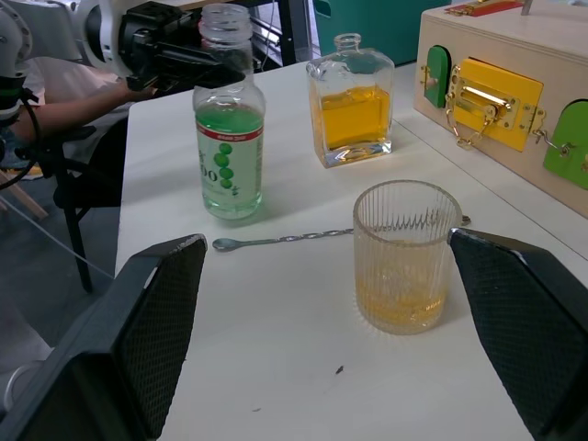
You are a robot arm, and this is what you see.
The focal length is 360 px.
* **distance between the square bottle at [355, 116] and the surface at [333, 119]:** 0.025 metres
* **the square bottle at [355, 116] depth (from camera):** 0.420 metres
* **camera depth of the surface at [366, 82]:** 0.399 metres
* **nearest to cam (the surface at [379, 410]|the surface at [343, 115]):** the surface at [379, 410]
